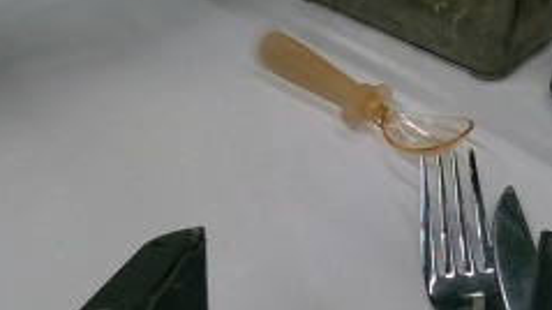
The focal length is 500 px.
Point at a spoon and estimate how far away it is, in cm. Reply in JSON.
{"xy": [421, 135], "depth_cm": 20.9}
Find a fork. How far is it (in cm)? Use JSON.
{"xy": [460, 271], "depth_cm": 16.4}
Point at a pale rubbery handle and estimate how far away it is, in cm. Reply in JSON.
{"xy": [289, 58], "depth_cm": 24.1}
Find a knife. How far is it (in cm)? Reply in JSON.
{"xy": [513, 241], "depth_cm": 16.5}
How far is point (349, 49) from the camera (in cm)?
26.0
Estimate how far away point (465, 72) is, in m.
0.233
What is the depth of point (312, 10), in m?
0.293
